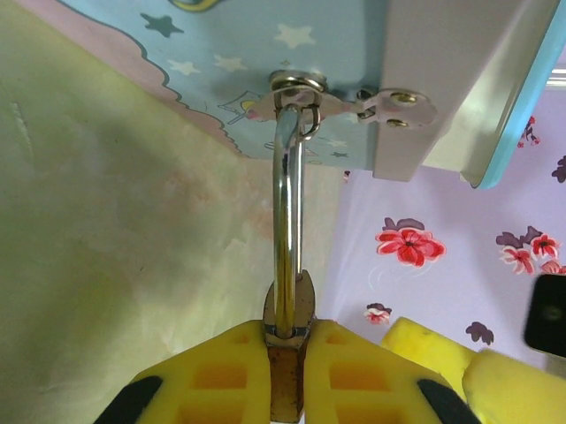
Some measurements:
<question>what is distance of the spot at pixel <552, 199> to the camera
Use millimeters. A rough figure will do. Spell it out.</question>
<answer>Six hundred ten millimetres.</answer>
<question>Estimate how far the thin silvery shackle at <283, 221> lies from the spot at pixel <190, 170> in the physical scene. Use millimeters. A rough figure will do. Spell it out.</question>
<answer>Sixty-four millimetres.</answer>
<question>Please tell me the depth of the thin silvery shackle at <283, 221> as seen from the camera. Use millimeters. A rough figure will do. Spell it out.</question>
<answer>Sixty-five millimetres.</answer>
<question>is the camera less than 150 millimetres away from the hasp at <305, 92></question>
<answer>Yes.</answer>
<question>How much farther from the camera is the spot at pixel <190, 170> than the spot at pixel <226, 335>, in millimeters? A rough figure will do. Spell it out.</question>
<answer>Thirty-six millimetres.</answer>
